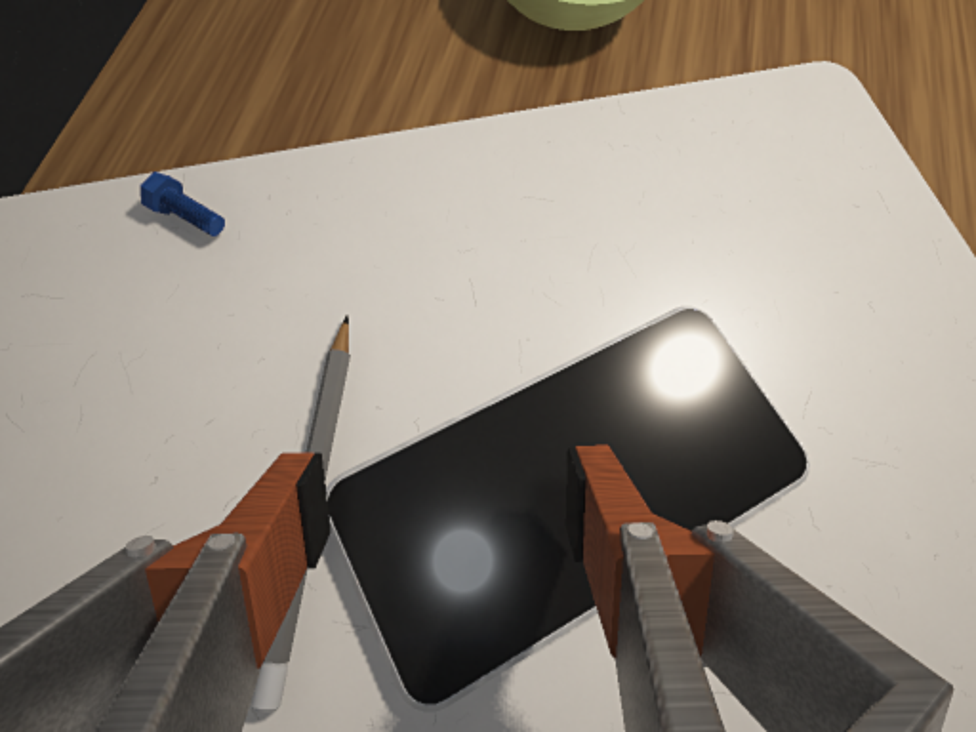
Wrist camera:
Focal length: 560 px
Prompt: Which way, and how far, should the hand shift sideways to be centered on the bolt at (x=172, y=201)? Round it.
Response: 10cm left

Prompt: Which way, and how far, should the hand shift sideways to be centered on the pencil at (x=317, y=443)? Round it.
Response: 4cm left

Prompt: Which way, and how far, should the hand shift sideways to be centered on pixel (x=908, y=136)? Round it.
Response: 20cm right

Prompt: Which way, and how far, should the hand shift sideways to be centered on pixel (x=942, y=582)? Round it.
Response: 16cm right

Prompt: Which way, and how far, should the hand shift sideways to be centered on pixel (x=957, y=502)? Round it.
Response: 17cm right

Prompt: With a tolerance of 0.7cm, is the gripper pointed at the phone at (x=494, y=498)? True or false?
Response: False

